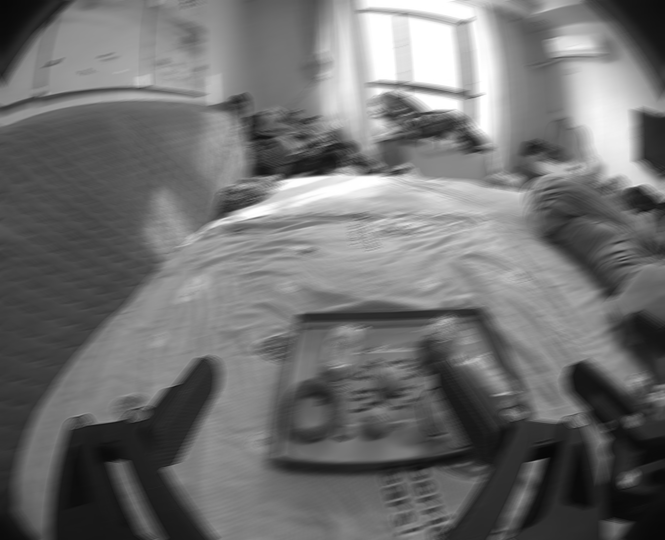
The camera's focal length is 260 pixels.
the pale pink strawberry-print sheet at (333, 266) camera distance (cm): 54.6
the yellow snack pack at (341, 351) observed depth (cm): 33.7
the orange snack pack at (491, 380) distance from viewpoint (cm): 25.8
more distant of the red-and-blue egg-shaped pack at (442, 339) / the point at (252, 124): point at (252, 124)
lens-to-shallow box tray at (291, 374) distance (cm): 32.3
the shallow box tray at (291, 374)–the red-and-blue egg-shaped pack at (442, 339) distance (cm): 20.4
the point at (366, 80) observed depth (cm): 183.2
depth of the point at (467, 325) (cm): 38.2
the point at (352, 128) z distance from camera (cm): 204.0
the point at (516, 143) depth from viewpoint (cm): 203.6
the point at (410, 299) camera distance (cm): 45.2
